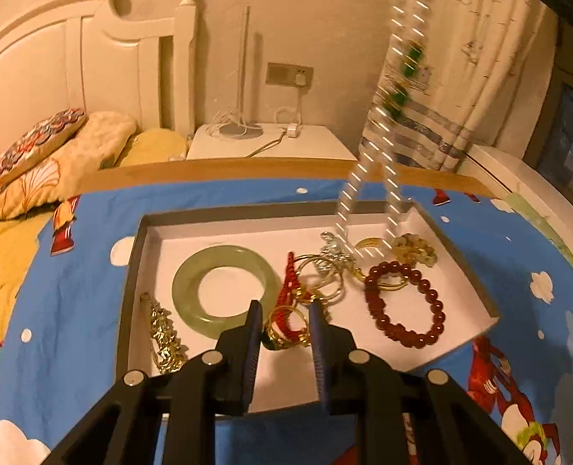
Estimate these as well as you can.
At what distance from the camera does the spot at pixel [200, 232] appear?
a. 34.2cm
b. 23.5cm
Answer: b
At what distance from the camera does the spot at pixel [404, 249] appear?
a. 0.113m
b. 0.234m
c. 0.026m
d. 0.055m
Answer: b
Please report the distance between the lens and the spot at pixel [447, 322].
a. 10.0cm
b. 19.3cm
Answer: b
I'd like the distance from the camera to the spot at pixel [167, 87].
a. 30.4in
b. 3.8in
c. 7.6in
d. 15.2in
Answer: a
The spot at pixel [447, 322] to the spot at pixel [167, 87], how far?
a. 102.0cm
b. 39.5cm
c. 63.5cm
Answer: a
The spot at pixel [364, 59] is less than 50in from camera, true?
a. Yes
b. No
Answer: a
